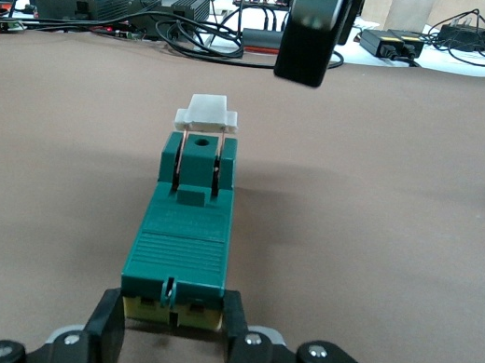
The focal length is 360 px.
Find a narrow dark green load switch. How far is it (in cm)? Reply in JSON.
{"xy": [174, 271], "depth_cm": 15.0}
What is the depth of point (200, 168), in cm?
19.4
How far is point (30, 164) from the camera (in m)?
0.27
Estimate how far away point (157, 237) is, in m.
0.16
